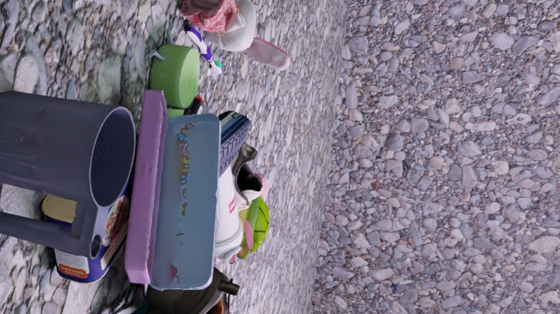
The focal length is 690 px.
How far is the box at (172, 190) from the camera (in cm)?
75.7
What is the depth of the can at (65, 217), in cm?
71.3
